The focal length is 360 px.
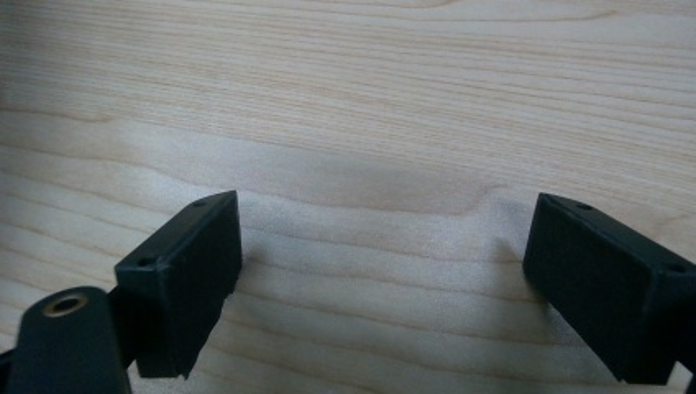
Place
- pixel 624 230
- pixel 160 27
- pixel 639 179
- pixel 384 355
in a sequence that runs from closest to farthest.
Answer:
1. pixel 624 230
2. pixel 384 355
3. pixel 639 179
4. pixel 160 27

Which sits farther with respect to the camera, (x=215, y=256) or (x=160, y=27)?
(x=160, y=27)

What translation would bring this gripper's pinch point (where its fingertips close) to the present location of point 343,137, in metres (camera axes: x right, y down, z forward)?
(-0.010, -0.027, 0.009)

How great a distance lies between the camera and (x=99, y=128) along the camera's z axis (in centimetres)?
12.4

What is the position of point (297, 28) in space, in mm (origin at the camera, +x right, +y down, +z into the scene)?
(-20, -70, 148)

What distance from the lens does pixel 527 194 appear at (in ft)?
0.365

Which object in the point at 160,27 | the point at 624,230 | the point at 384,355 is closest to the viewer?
the point at 624,230

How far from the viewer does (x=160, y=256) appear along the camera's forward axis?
2.37 inches

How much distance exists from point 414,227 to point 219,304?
5.8 centimetres

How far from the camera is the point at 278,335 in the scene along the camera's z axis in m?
0.093

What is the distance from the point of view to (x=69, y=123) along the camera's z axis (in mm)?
125

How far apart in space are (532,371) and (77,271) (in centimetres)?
12.6

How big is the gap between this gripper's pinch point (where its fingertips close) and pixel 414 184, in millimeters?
16

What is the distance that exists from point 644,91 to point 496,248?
9.0 centimetres

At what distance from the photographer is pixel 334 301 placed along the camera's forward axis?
9.7 centimetres

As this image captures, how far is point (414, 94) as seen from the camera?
13.0 cm

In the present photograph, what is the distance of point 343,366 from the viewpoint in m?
0.089

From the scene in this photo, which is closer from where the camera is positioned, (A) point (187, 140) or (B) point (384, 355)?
(B) point (384, 355)

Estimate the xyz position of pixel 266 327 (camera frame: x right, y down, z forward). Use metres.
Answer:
(-0.021, 0.034, 0.094)

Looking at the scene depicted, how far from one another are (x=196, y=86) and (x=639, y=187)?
0.510 feet

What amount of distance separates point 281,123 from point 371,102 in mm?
33

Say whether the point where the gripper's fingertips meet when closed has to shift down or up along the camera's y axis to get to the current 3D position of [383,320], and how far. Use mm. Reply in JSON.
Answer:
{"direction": "down", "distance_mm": 26}

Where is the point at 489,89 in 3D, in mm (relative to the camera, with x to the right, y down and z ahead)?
(53, -40, 132)

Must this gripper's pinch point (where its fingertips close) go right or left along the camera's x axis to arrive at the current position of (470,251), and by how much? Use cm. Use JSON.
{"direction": "right", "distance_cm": 2.7}

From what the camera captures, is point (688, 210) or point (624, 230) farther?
point (688, 210)

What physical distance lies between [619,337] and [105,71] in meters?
0.177

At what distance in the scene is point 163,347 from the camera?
0.062 meters
